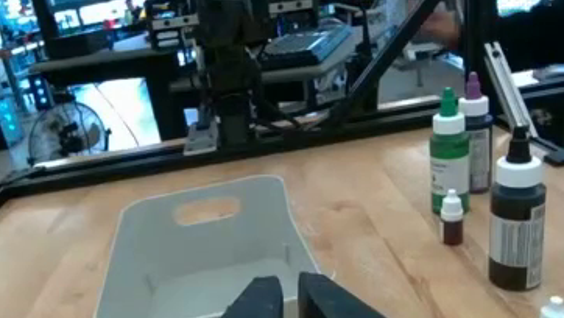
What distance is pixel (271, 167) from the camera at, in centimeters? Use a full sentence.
Along the camera's viewing axis, pixel (271, 167) is 70.3 cm out.
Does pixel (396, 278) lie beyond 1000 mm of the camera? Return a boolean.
False
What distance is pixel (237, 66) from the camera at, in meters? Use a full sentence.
The distance from the camera to pixel (237, 66) is 0.710 m.
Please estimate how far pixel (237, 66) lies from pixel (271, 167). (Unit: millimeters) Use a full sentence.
The vector from pixel (237, 66) to pixel (271, 167) has a length of 148 mm.
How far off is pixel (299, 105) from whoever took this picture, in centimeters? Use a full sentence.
Pixel (299, 105) is at a depth of 101.7 cm.
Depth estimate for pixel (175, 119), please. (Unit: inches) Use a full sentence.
In this image, the depth of pixel (175, 119) is roughly 44.5 in.
